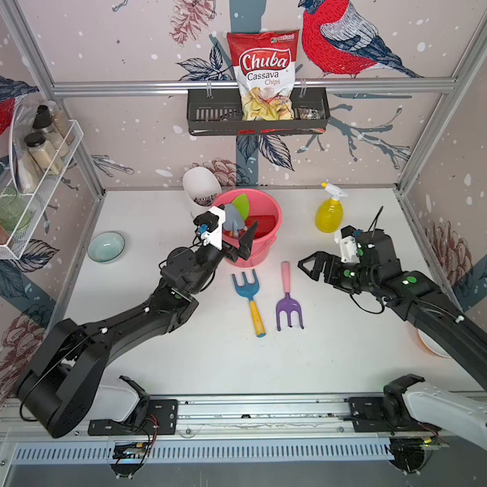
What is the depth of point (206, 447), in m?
0.72
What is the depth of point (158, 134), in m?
1.11
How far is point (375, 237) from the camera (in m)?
0.62
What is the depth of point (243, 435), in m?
0.73
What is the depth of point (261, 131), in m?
0.92
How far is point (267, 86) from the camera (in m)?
0.85
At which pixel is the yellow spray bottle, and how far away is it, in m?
(328, 215), 1.113 m
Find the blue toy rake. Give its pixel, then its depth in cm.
(250, 291), 93.6 cm
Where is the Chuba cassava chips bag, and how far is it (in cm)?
(264, 64), 81.8 cm
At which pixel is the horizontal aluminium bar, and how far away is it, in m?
(186, 89), 0.925 m
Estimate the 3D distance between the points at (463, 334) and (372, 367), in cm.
39.8
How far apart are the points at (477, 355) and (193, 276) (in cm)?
46.4
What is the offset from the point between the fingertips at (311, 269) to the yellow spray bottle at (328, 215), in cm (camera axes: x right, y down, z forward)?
13.3, -13.6, 30.5
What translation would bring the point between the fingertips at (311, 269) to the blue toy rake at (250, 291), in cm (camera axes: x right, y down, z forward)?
-15.1, 8.6, 12.7
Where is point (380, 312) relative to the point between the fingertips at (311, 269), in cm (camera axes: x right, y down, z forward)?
10.4, 6.1, -15.5
